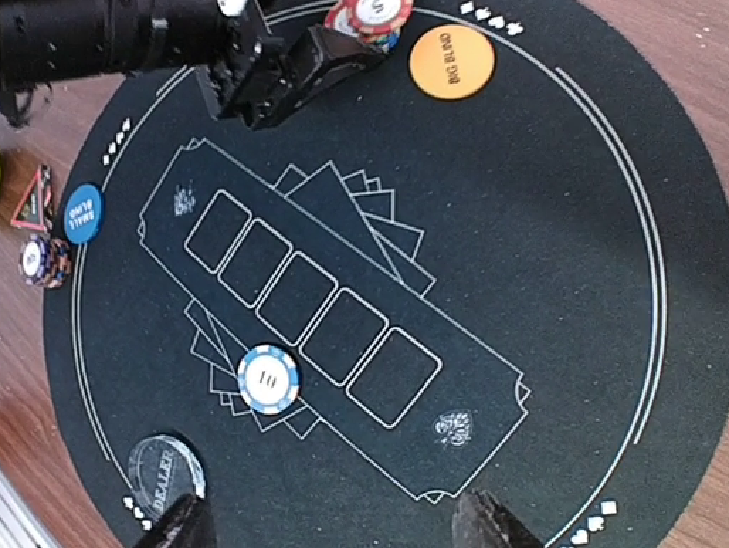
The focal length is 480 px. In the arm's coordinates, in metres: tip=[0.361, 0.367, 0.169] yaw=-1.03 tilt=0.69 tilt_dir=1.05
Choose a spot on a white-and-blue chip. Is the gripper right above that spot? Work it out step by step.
White-and-blue chip: at (267, 371)
Where the gripper would land: (443, 416)
Error right in the image: about -0.099 m
Error up in the image: about 0.023 m
Image right, in the arm's axes = (cos(yaw), sin(yaw)) = (cos(-1.03), sin(-1.03)) = (0.515, -0.857)
Image up, in the arm's axes = (-sin(yaw), cos(yaw)) = (0.857, 0.515)
Move = error right * image right + error up * image up = -0.099 * (0.515, -0.857) + 0.023 * (0.857, 0.515) = (-0.031, 0.097) m
New position = tip + move = (0.361, 0.367) + (-0.031, 0.097) = (0.330, 0.464) m
Distance to move = sqrt((-0.031)^2 + 0.097^2) = 0.102 m
Lined up (within 0.02 m)? 0.102 >= 0.02, so no
